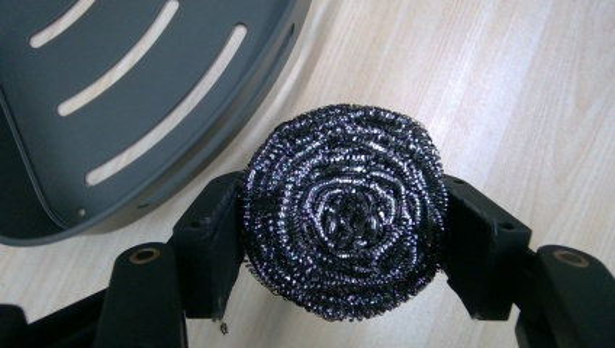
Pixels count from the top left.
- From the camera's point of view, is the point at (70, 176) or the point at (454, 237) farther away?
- The point at (70, 176).
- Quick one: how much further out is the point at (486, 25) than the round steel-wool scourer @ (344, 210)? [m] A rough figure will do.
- 0.10 m.
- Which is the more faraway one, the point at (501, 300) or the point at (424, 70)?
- The point at (424, 70).
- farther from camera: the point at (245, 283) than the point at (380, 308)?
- Yes.
